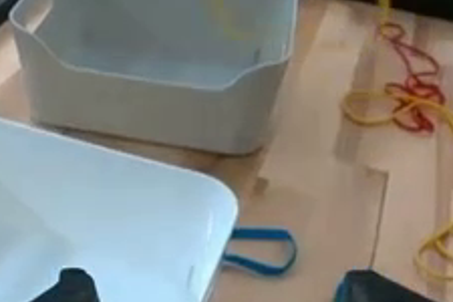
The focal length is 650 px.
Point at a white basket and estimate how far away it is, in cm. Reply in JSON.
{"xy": [152, 39], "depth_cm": 56.1}
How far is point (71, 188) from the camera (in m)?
0.36
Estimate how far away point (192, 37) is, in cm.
55.4
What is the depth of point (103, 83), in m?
0.45
